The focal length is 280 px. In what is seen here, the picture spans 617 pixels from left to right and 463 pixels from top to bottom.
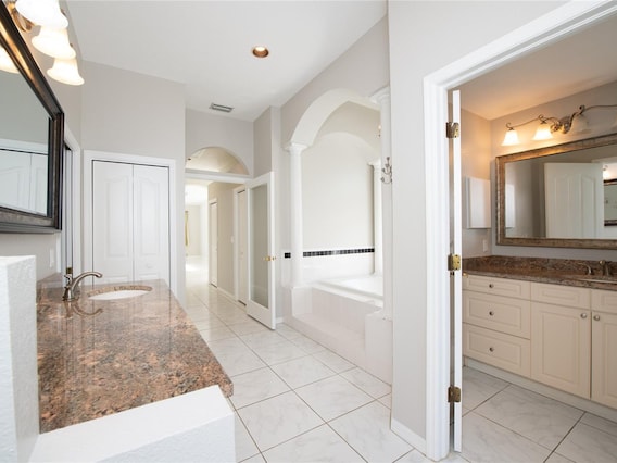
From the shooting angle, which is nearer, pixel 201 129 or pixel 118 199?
pixel 118 199

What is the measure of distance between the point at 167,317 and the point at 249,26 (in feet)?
7.63

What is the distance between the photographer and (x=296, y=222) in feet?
12.1

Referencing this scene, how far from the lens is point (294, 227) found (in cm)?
370

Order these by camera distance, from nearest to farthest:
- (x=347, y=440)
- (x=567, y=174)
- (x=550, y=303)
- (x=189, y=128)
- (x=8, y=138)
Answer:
(x=8, y=138)
(x=347, y=440)
(x=550, y=303)
(x=567, y=174)
(x=189, y=128)

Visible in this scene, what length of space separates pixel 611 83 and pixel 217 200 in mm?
6040

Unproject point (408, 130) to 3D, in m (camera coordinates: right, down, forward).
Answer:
(0.60, -0.60, 1.67)

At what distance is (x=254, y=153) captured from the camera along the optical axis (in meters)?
4.22

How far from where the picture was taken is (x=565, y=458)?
156 centimetres

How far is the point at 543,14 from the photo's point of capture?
1.14 metres

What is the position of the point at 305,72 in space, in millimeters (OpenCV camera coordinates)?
(-31, -1696, 3000)

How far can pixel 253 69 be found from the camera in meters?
2.93

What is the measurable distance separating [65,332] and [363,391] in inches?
78.2

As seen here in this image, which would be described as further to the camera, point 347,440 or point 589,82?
point 589,82

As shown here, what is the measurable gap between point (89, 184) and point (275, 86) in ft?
7.15

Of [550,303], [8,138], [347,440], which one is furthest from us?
[550,303]

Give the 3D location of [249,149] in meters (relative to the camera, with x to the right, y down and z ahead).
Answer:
(-0.89, -1.23, 4.22)

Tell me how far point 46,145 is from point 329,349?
2.77 m

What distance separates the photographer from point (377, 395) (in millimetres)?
2184

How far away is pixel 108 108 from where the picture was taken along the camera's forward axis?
284cm

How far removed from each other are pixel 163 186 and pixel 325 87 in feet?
6.66

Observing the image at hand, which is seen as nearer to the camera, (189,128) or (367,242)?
(189,128)

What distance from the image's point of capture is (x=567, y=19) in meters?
1.08
